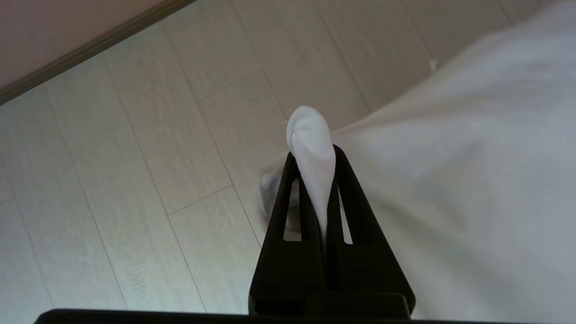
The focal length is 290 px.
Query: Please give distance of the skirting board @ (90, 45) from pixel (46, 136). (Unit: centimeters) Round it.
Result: 30 centimeters
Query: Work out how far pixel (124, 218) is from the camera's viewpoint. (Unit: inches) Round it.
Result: 31 inches
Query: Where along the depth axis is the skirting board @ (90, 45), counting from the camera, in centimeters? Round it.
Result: 77 centimeters
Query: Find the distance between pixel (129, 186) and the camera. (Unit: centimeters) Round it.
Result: 79 centimeters
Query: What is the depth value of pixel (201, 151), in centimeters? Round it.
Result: 77 centimeters
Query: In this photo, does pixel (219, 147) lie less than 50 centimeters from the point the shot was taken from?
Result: No
